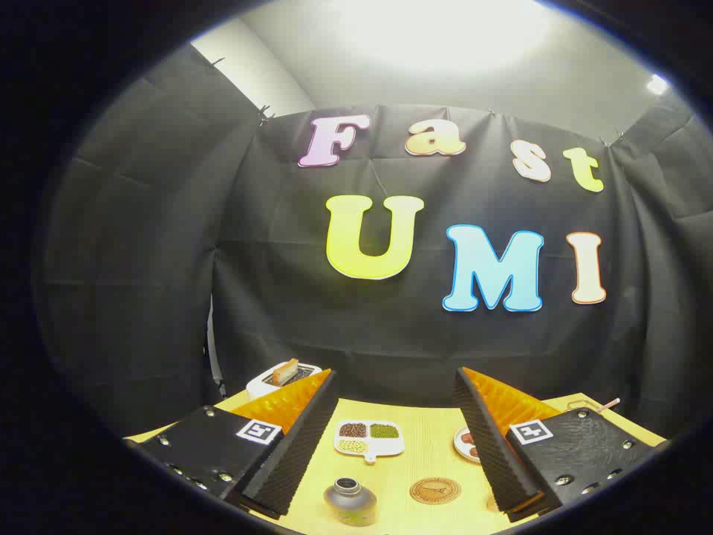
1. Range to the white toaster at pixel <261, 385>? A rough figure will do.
About 43 cm.
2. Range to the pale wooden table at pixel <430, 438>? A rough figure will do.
About 39 cm.
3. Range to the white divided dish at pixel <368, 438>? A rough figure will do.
About 38 cm.
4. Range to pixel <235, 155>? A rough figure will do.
About 87 cm.
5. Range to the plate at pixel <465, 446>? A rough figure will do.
About 33 cm.
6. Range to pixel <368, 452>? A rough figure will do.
About 34 cm.
